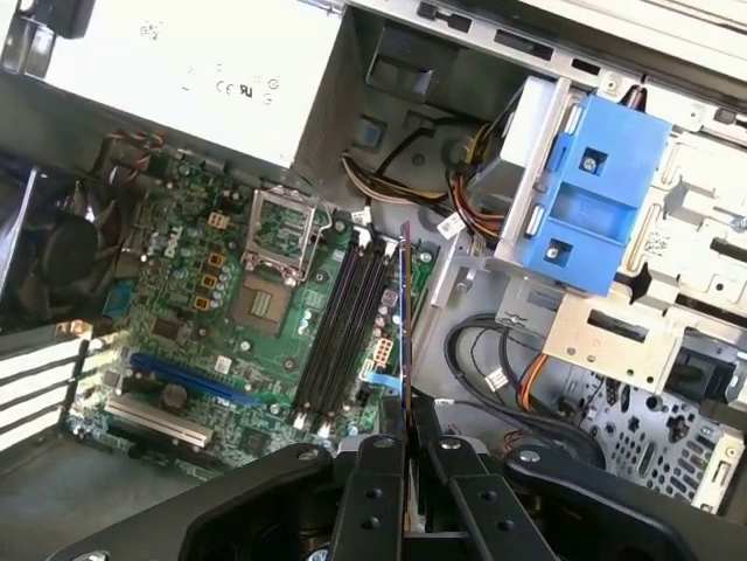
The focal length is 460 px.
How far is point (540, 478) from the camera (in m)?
0.100
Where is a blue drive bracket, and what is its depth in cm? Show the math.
Position in the image: (602, 164)
Edge pixels: (557, 280), (624, 107)
Span in the image = √((624 − 557)² + (280 − 107)²) = 186 px
Physical span ≈ 8.2 cm
Depth = focal length × physical span / span in the image = 460 × 8.2 / 186 = 20.3 cm
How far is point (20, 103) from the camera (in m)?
0.226
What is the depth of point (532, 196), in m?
0.215
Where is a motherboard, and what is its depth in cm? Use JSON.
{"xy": [250, 344], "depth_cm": 37.1}
